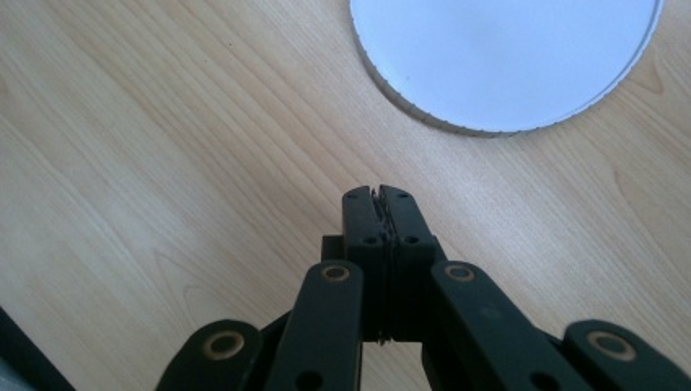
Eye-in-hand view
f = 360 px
### Give the depth of point (183, 341) relative to the camera. Report lengths in millimeters. A rough figure will do. Format: JSON
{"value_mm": 219}

### Estimate how far from the lens point (52, 105) is. Report lengths in millimeters. A rough figure will do. Format: JSON
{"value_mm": 223}

### Give me the depth of point (111, 194). Report lengths in millimeters. A rough figure will do. Format: JSON
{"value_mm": 221}

### How far apart, point to point, are point (183, 341) and point (52, 105), in millimeters? A rough figure will do. Format: JSON
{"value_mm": 171}

### depth of point (129, 253)
Report lengths in millimeters. A rough figure will do. Format: JSON
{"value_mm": 221}

### Compute the depth of point (330, 98) in camera coordinates. Report lengths in millimeters. A rough figure will do. Format: JSON
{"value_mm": 212}

